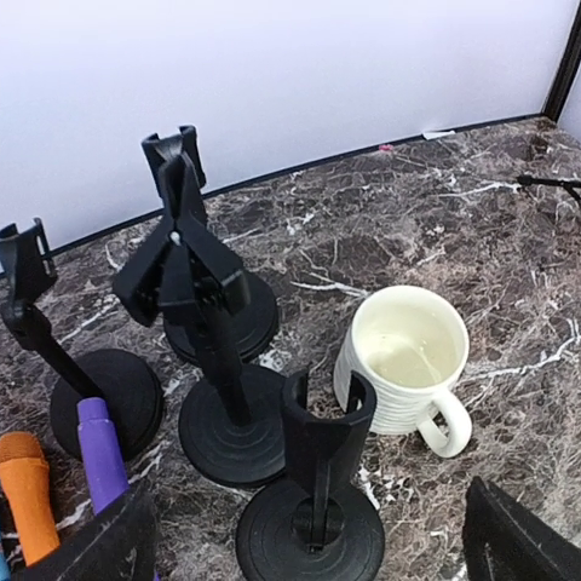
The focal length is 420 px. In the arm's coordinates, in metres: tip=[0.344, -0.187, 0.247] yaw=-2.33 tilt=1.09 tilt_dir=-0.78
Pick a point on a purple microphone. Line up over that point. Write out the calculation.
Purple microphone: pixel (102, 459)
Where the gripper would land: (304, 534)
Gap right in the image ≈ -0.148 m
Gap up in the image ≈ 0.056 m
Image right, in the arm's axes = (cos(yaw), sin(yaw)) = (cos(-2.33), sin(-2.33)) = (-0.688, -0.725)
Image up, in the arm's axes = (-sin(yaw), cos(yaw)) = (0.725, -0.688)
Move = gap right × image right + gap up × image up = -0.148 × (-0.688, -0.725) + 0.056 × (0.725, -0.688) = (0.142, 0.069) m
Goal = tip + move = (0.344, -0.187) + (0.142, 0.069) = (0.486, -0.118) m
Length of the move = √(0.142² + 0.069²) = 0.158 m
Lined up already (within 0.02 m)? 0.158 ≥ 0.02, so no
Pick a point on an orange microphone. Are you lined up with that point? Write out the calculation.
Orange microphone: pixel (22, 466)
Where the gripper would land: (304, 534)
Gap right in the image ≈ -0.222 m
Gap up in the image ≈ 0.039 m
Image right, in the arm's axes = (cos(yaw), sin(yaw)) = (cos(-2.33), sin(-2.33)) = (-0.688, -0.725)
Image up, in the arm's axes = (-sin(yaw), cos(yaw)) = (0.725, -0.688)
Move = gap right × image right + gap up × image up = -0.222 × (-0.688, -0.725) + 0.039 × (0.725, -0.688) = (0.181, 0.134) m
Goal = tip + move = (0.344, -0.187) + (0.181, 0.134) = (0.525, -0.053) m
Length of the move = √(0.181² + 0.134²) = 0.225 m
Lined up (within 0.02 m)? 0.225 ≥ 0.02, so no
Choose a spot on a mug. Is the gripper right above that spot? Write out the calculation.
Mug: pixel (406, 341)
Where the gripper would land: (304, 534)
Gap right in the image ≈ 0.096 m
Gap up in the image ≈ 0.174 m
Image right, in the arm's axes = (cos(yaw), sin(yaw)) = (cos(-2.33), sin(-2.33)) = (-0.688, -0.725)
Image up, in the arm's axes = (-sin(yaw), cos(yaw)) = (0.725, -0.688)
Move = gap right × image right + gap up × image up = 0.096 × (-0.688, -0.725) + 0.174 × (0.725, -0.688) = (0.060, -0.189) m
Goal = tip + move = (0.344, -0.187) + (0.060, -0.189) = (0.404, -0.376) m
Length of the move = √(0.060² + (-0.189)²) = 0.198 m
Lined up (within 0.02 m)? 0.198 ≥ 0.02, so no
